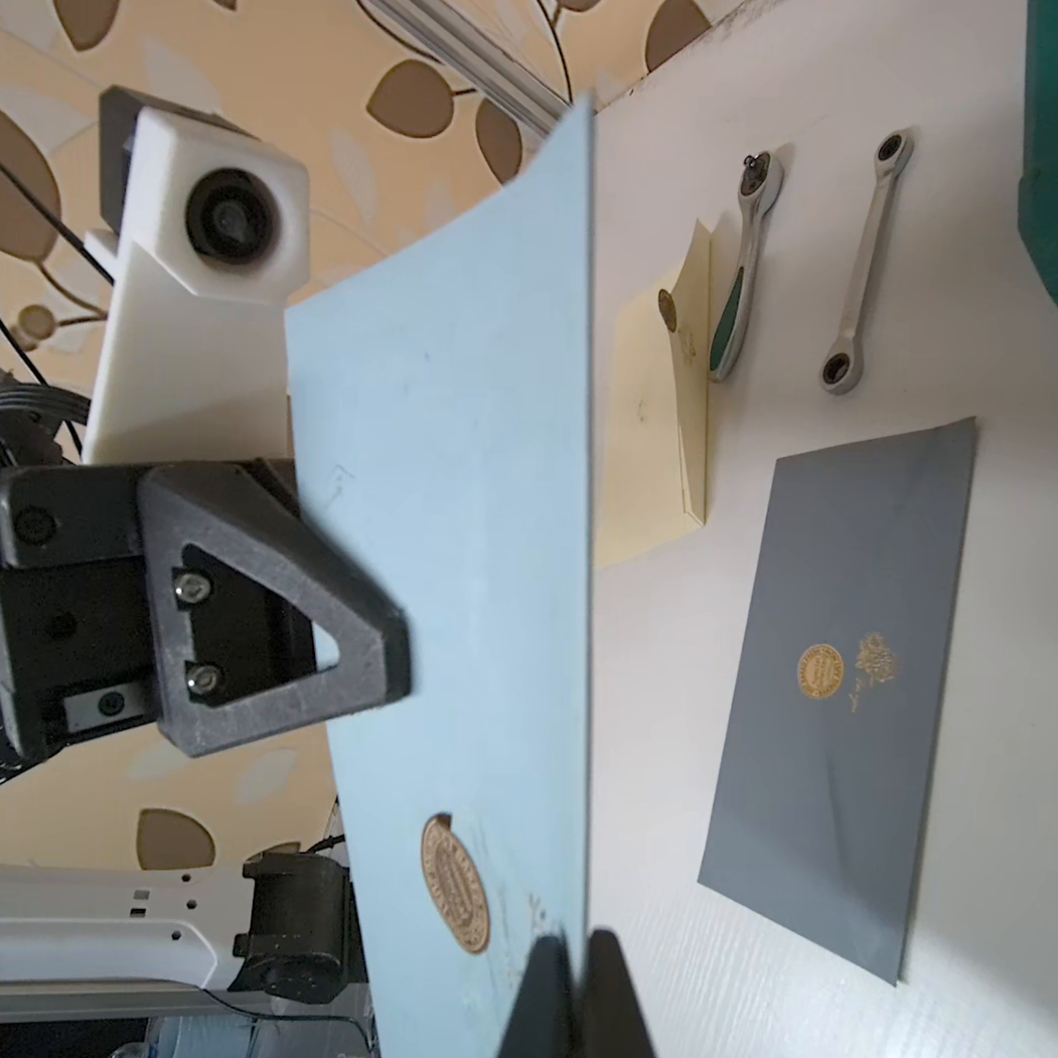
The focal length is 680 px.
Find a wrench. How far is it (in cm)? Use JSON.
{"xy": [863, 261], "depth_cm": 36.3}
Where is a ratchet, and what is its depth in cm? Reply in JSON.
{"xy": [738, 273], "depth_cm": 44.5}
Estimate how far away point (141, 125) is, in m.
0.164
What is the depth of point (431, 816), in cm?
15.9
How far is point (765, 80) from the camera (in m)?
0.494
